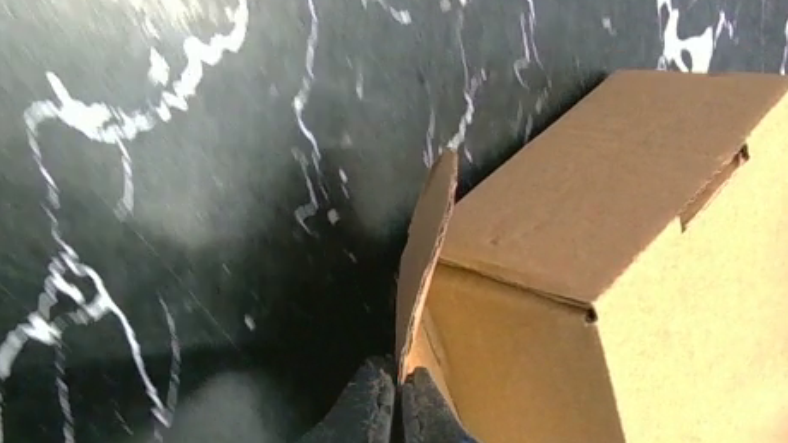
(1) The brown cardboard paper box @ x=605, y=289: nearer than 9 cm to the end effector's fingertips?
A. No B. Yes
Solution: B
